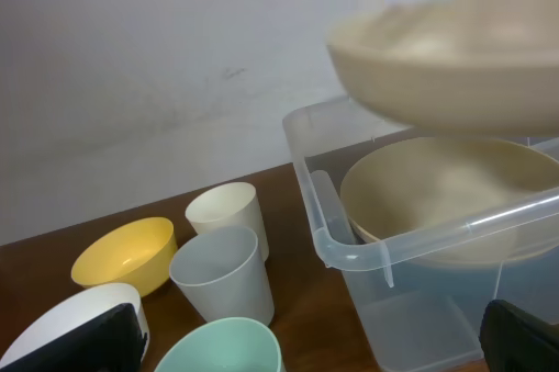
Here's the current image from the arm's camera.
In the camera's view, which way, right or left, should the teal cup be pushed to move it toward the gripper?
Right.
If a tool sits on the left side of the teal cup in the camera's view and pushes it sideways, will the teal cup move away from the gripper?
No.
To get the beige bowl at (427, 181) out of the picture by the longest sideways route, do I slide it right or left?
Left.
Which thirds line would the white bowl at (96, 300) have to cross the centre of the frame to reach: right or left?
Right.
